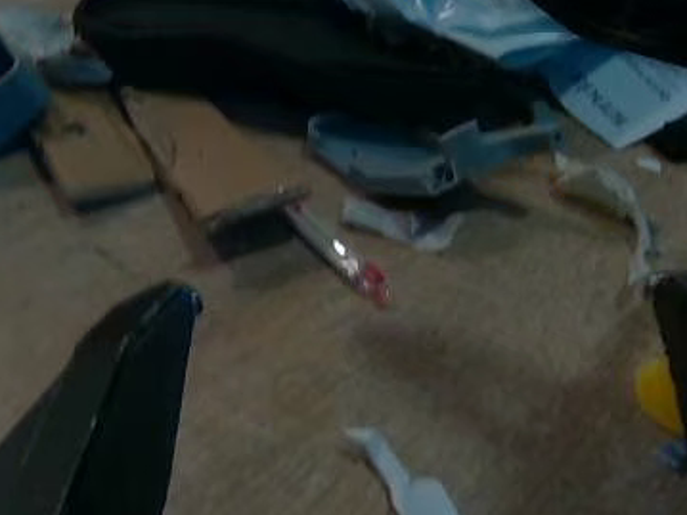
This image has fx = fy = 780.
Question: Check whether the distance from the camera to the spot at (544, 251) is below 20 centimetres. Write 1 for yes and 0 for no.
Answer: 0

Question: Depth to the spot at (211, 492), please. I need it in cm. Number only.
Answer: 23.3

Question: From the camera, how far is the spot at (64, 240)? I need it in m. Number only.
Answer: 0.309

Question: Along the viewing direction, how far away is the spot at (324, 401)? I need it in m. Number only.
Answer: 0.257

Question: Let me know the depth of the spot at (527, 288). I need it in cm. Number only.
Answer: 29.6

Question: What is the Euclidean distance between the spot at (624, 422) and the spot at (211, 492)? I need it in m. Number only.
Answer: 0.131

